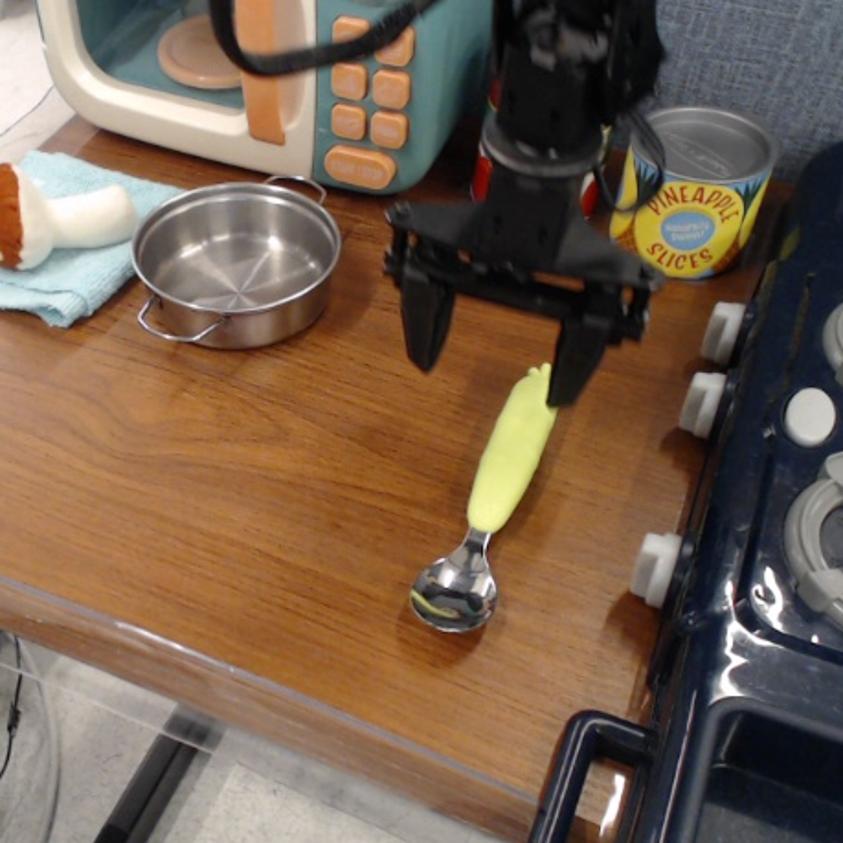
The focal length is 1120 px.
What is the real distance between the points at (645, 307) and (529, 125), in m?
0.089
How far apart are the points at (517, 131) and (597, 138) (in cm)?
2.8
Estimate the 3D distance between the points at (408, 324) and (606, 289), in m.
0.077
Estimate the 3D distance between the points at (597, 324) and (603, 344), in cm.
1.0
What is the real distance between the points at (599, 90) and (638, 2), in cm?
3.3
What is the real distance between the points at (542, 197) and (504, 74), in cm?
4.4
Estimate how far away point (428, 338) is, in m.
0.442
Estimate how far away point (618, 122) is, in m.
0.360
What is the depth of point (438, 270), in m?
0.424
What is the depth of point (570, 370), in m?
0.424
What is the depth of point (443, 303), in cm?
44.3
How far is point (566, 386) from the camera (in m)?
0.432
